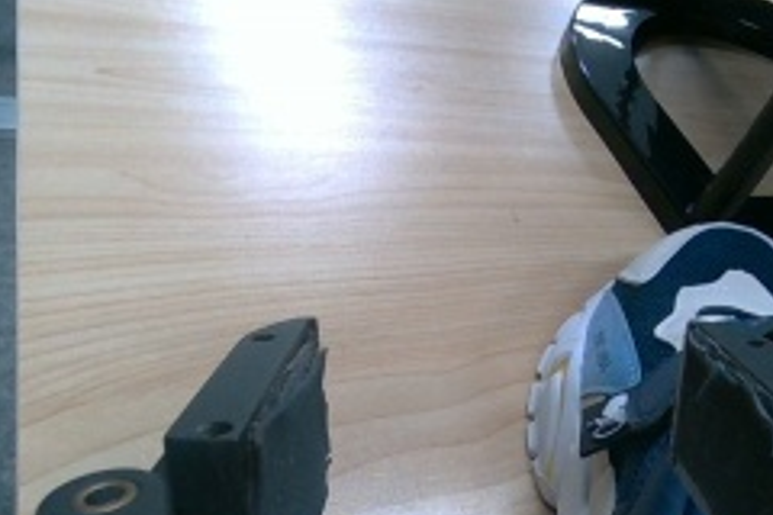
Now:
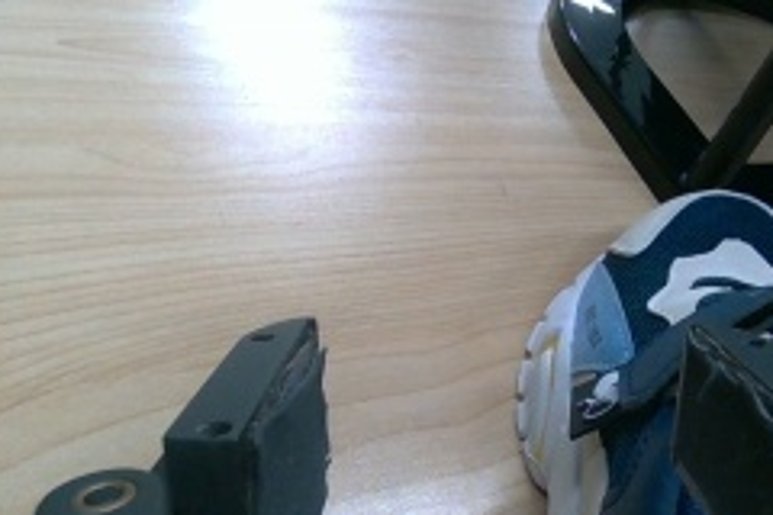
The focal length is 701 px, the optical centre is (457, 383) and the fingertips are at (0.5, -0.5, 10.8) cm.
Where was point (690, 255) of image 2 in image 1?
[696, 285]
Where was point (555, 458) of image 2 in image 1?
[565, 476]
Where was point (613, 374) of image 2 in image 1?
[621, 397]
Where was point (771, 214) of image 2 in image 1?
out of view
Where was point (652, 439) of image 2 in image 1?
[658, 457]
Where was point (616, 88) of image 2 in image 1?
[624, 120]
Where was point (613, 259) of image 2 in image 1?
[622, 287]
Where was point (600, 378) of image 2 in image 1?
[609, 400]
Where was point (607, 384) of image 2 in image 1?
[615, 406]
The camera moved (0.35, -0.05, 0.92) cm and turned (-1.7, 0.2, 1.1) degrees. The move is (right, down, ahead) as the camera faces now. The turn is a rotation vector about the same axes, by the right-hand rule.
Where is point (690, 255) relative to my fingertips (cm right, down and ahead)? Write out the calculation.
Match in image 1: (696, 285)
Lens distortion: small
With the camera's turn undone = (696, 285) rotated by (1.7, -0.2, -1.1) degrees = (692, 259)
Parallax in y = 259 − 255 = 4 px, too small to triangulate
Depth by eye ≈ 21.2 cm
Right of the camera = (x − centre x) × depth / focal length = (690 − 457) × 21.2 / 701 = 7.0 cm
Down from the camera = (y − centre y) × depth / focal length = (255 − 383) × 21.2 / 701 = -3.9 cm
From the fingertips = (right, down, depth) − fingertips = (7.0, -3.9, 21.2) − (0.5, -0.5, 10.8) = (6.5, -3.4, 10.4) cm
Would closing now pinch that exact spot? no
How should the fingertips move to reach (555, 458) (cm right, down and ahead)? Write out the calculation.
Match in image 1: (565, 476)
Lens distortion: small
With the camera's turn undone = (565, 476) rotated by (1.7, -0.2, -1.1) degrees = (564, 453)
Parallax in x = 564 − 555 = 9 px, too small to triangulate
Depth by eye ≈ 18.6 cm
Right of the camera = (x − centre x) × depth / focal length = (555 − 457) × 18.6 / 701 = 2.6 cm
Down from the camera = (y − centre y) × depth / focal length = (458 − 383) × 18.6 / 701 = 2.0 cm
From the fingertips = (right, down, depth) − fingertips = (2.6, 2.0, 18.6) − (0.5, -0.5, 10.8) = (2.1, 2.5, 7.8) cm
Would closing now pinch that exact spot? no
